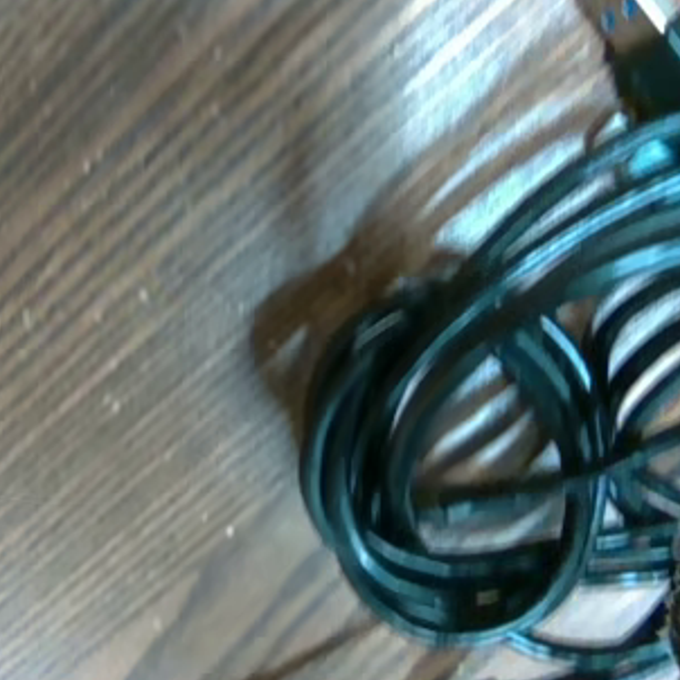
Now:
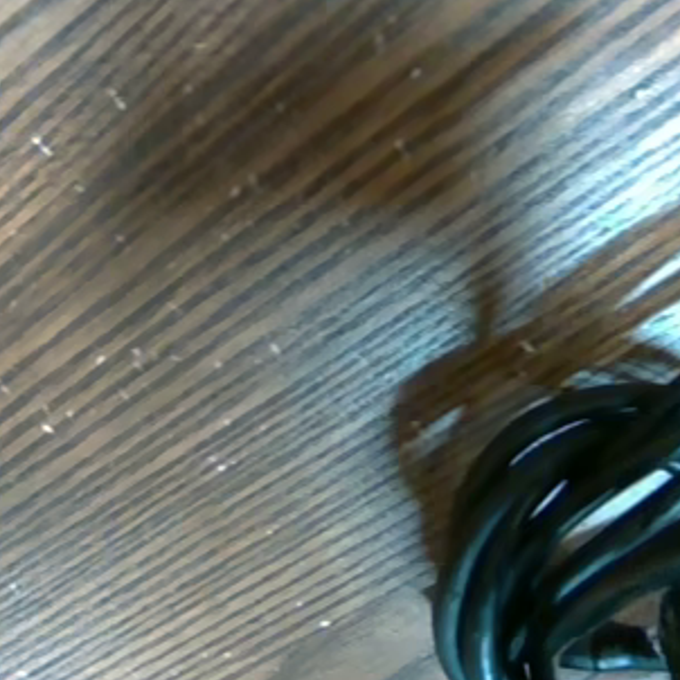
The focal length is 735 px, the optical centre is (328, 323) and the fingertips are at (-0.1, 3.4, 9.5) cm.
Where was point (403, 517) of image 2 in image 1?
[277, 426]
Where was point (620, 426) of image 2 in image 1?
[421, 312]
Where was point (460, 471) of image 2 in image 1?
[307, 374]
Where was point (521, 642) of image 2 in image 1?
[378, 503]
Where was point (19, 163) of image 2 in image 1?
out of view
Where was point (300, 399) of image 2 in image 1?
[173, 336]
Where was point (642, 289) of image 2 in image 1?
[432, 205]
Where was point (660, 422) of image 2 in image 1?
[449, 302]
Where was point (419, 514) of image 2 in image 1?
[289, 421]
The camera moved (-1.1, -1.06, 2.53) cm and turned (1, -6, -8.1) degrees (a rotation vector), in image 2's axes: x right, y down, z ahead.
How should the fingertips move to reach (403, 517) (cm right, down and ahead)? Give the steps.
In image 1: (277, 426)
Lens distortion: small
With the camera's turn undone = (277, 426) rotated by (-1, 6, 8.1) degrees = (339, 436)
Shift in y = 436 - 517 = -81 px
Pixels from centre = 436 - 323 = 113 px
Depth = (focal length * move down - pixels from centre * move ahead) / shift = (735 * (-1.06) - 113 * 2.53) / (-81) = (-779.1 - 285.89) / (-81) = -1064.99 / (-81) = 13.1 cm
Right of the camera = (x - centre x) * depth / focal length = (403 - 328) * 13.1 / 735 = 1.3 cm
Down from the camera = (y - centre y) * depth / focal length = (517 - 323) * 13.1 / 735 = 3.5 cm
From the fingertips = (right, down, depth) - fingertips = (1.3, 3.5, 13.1) - (-0.1, 3.4, 9.5) = (1.4, 0.1, 3.6) cm
Between the fingers? no
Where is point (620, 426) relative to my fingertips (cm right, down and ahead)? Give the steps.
In image 1: (421, 312)
Lens distortion: small
With the camera's turn undone = (421, 312) rotated by (-1, 6, 8.1) degrees = (500, 344)
Shift in x = 500 - 620 = -120 px
Pixels from centre = 500 - 328 = 172 px
Depth = (focal length * move right - pixels from centre * move ahead) / shift = (735 * (-1.1) - 172 * 2.53) / (-120) = (-808.5 - 435.16) / (-120) = -1243.66 / (-120) = 10.4 cm
Right of the camera = (x - centre x) * depth / focal length = (620 - 328) * 10.4 / 735 = 4.1 cm
Down from the camera = (y - centre y) * depth / focal length = (426 - 323) * 10.4 / 735 = 1.5 cm
From the fingertips = (right, down, depth) - fingertips = (4.1, 1.5, 10.4) - (-0.1, 3.4, 9.5) = (4.2, -1.9, 0.9) cm
Between the fingers? no
